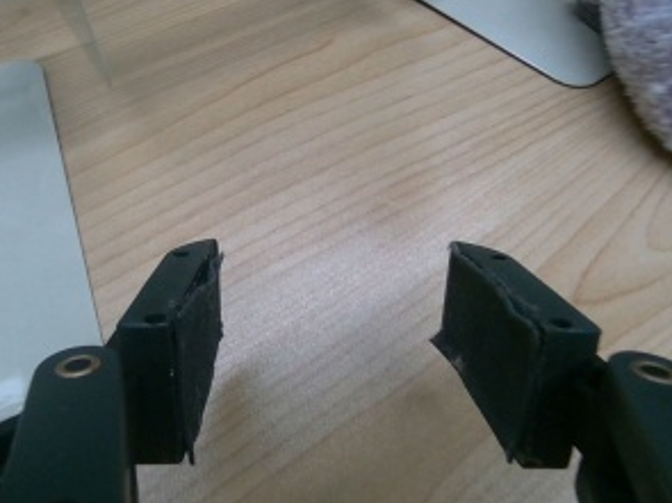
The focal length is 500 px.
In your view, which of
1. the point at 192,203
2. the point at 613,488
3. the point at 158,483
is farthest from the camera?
the point at 192,203

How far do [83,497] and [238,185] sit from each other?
113 millimetres

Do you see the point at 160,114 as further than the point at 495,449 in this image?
Yes

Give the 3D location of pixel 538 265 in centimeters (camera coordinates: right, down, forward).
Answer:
(5.4, 0.4, 13.8)

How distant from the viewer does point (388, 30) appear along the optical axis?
0.654ft

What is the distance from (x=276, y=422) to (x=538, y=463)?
0.055 m

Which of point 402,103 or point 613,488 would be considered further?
point 402,103

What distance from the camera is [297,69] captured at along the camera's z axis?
18.2 cm

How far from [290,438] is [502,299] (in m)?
0.056

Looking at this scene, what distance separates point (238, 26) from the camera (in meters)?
0.197

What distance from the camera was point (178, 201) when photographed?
5.62 inches

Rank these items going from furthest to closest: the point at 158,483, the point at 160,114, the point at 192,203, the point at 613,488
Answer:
the point at 160,114
the point at 192,203
the point at 158,483
the point at 613,488

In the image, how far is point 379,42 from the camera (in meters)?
0.195

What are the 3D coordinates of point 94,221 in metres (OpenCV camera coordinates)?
(-0.070, -0.009, 0.136)

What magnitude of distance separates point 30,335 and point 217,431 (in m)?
0.054

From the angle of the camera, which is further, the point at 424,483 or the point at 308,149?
the point at 308,149

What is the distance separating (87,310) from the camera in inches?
4.73

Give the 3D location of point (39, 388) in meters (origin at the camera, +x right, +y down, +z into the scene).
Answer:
(-0.037, 0.017, 0.057)

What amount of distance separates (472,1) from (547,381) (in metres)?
0.192

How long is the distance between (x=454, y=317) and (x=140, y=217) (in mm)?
92

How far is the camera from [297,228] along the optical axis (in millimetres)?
140

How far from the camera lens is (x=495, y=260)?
0.092 meters

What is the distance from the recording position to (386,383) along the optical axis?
0.116 m
